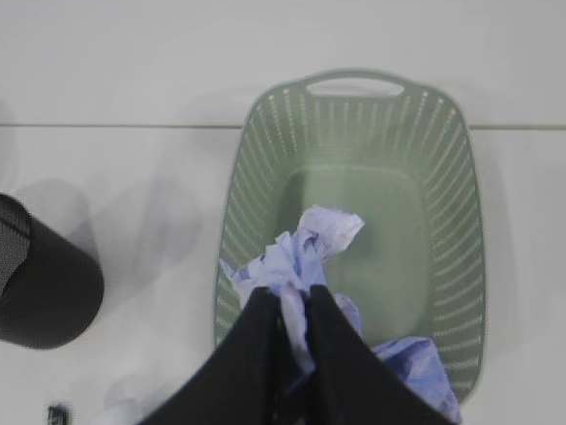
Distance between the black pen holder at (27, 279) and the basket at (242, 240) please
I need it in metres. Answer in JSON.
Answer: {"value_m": 0.132}
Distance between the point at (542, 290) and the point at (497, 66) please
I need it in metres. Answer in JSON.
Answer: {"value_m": 0.203}
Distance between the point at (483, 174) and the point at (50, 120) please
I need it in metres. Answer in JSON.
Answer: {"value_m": 0.396}
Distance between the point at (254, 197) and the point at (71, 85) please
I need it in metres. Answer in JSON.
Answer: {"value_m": 0.249}
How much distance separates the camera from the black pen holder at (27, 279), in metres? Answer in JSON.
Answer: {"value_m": 0.290}
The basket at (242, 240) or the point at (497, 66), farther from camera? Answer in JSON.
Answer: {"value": "point at (497, 66)"}
